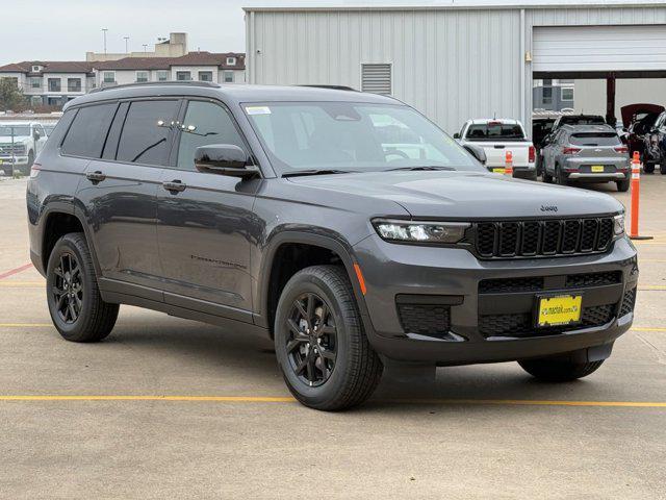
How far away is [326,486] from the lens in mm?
5164

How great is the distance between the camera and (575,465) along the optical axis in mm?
5523

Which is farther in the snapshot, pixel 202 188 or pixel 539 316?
pixel 202 188

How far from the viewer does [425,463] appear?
5.55 meters

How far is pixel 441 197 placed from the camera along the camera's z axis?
6.31 metres

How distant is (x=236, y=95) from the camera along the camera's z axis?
7566mm

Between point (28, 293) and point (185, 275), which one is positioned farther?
point (28, 293)

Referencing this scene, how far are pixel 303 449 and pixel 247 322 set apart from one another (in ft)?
4.92

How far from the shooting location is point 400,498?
16.4 feet

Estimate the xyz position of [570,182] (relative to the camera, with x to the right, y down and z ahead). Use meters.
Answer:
(5.42, -1.53, 28.73)

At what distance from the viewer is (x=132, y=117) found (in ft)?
27.8

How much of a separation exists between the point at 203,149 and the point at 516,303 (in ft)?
6.53

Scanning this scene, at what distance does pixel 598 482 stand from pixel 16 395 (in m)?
3.37

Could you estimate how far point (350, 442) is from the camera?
594 cm

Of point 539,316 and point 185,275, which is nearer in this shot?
point 539,316

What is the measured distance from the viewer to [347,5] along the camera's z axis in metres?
32.8

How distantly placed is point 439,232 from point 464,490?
4.82ft

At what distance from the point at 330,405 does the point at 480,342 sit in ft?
2.88

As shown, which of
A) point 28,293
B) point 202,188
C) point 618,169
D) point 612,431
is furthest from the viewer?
point 618,169

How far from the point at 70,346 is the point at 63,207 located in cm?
97

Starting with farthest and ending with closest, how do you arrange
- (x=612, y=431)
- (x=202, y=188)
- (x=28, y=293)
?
(x=28, y=293) > (x=202, y=188) > (x=612, y=431)

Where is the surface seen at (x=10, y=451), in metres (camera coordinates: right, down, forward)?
(-1.47, 0.92, 5.76)

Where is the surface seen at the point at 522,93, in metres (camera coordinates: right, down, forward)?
(4.96, -4.09, 32.91)
